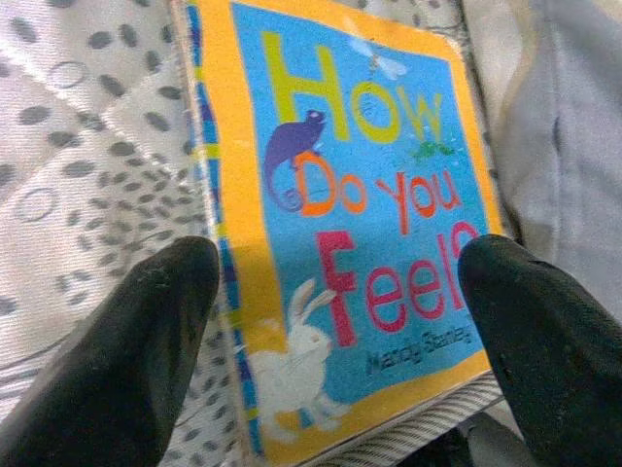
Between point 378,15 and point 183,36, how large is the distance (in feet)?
0.329

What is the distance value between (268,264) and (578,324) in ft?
0.298

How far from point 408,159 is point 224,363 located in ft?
0.381

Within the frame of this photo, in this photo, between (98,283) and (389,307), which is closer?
(98,283)

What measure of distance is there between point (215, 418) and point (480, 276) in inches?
3.38

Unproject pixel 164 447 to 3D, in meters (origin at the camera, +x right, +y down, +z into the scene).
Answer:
(-0.027, 0.039, 0.072)

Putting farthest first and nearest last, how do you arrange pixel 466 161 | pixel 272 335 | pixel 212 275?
pixel 466 161 → pixel 272 335 → pixel 212 275

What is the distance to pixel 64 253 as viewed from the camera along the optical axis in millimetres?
109

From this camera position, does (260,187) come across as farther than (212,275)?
Yes

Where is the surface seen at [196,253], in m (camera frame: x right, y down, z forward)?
(-0.027, 0.005, 0.091)

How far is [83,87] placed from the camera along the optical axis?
0.387 feet

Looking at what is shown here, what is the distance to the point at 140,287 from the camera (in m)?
0.068

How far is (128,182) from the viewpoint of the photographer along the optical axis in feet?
0.393

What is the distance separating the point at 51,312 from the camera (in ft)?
0.344

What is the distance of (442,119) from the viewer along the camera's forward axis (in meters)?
0.196

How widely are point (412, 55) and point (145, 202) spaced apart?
0.480 ft

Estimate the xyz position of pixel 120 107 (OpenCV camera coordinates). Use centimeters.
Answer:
(-5.9, -3.9, 12.2)

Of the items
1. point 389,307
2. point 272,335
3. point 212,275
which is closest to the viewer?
point 212,275

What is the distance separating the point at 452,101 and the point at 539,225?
80 millimetres

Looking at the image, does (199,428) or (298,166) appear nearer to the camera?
(199,428)

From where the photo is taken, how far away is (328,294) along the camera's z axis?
5.60 inches

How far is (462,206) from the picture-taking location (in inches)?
7.54

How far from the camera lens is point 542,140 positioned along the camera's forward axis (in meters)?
0.207
